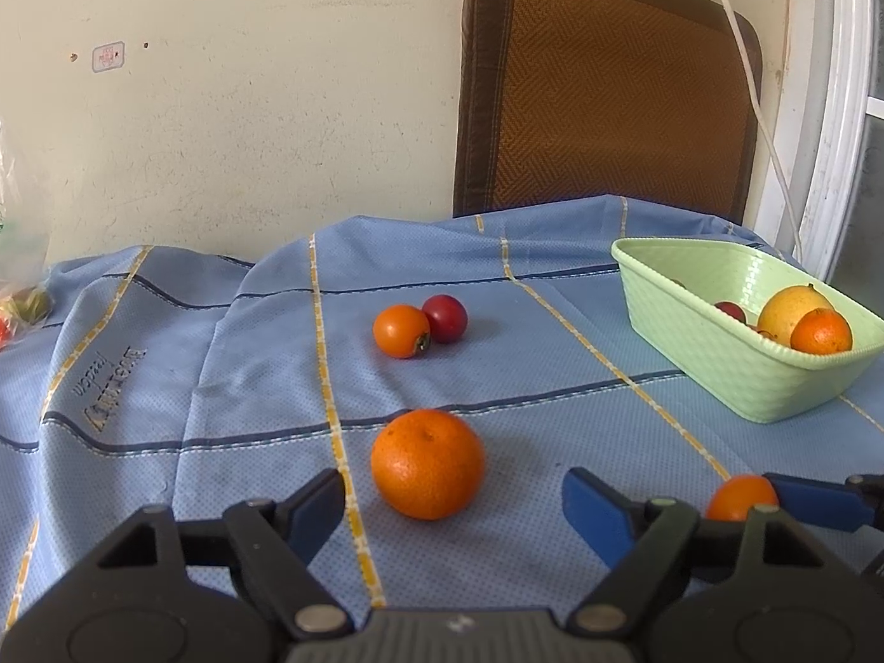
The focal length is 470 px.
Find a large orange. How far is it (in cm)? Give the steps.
Location: (425, 458)
Endpoints: (371, 464), (484, 464)
Size in the image = 484 − 371 = 113 px
Real size ≈ 3.8 cm
Depth = focal length × real size ÷ size in the image = 470 × 3.8 ÷ 113 = 15.8 cm
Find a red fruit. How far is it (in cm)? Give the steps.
Location: (446, 315)
Endpoints: (438, 295), (455, 341)
Size in the image = √((455 − 438)² + (341 − 295)²) = 49 px
Real size ≈ 2.8 cm
Depth = focal length × real size ÷ size in the image = 470 × 2.8 ÷ 49 = 26.9 cm
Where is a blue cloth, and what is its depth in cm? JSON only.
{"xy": [171, 378], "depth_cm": 22.2}
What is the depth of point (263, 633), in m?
0.053
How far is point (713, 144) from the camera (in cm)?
43.6
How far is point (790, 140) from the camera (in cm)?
44.0
